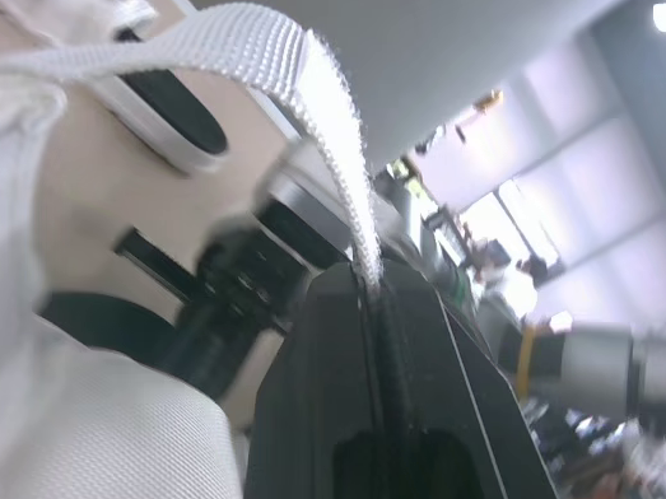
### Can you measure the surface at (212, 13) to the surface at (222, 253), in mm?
154 mm

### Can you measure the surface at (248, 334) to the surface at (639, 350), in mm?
266 mm

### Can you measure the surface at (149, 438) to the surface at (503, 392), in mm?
113 mm

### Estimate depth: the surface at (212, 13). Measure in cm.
7.9 cm

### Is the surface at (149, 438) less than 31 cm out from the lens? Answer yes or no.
yes

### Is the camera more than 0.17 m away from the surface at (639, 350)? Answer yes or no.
yes

